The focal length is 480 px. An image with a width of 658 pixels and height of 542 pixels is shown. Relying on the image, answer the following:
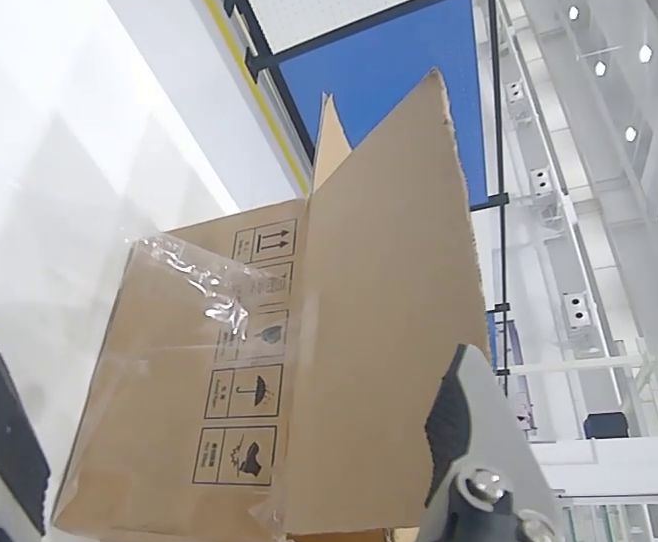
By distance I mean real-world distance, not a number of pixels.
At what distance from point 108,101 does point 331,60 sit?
90.66 inches

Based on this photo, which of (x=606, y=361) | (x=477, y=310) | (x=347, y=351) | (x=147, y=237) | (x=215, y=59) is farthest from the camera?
(x=606, y=361)

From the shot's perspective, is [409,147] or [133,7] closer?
[409,147]

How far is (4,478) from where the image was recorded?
75mm

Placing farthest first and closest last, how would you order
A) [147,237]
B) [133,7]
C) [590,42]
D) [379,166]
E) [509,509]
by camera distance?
1. [590,42]
2. [133,7]
3. [147,237]
4. [379,166]
5. [509,509]

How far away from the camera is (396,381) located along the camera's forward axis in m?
0.209

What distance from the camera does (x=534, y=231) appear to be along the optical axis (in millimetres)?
6540

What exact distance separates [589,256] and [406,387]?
6.961m

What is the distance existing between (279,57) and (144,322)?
2404 millimetres

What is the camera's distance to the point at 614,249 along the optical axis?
21.224 feet

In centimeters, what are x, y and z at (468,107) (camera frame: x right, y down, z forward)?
(70.0, -83.6, 277.1)

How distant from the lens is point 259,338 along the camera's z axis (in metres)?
0.285

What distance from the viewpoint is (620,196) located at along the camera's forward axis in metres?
6.631

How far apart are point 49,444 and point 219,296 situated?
0.492ft

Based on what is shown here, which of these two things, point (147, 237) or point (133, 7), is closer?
point (147, 237)

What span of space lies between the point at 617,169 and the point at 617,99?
861mm

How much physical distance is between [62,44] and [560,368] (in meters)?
6.393

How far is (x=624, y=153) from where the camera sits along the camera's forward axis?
6633 mm

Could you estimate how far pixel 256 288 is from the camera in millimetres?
307

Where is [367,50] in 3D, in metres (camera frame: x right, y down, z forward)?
(0.169, -1.047, 2.485)

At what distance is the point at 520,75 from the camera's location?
688.4 cm

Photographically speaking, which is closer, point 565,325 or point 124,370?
point 124,370

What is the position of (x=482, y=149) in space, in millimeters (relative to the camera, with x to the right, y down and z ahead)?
(834, -667, 2987)
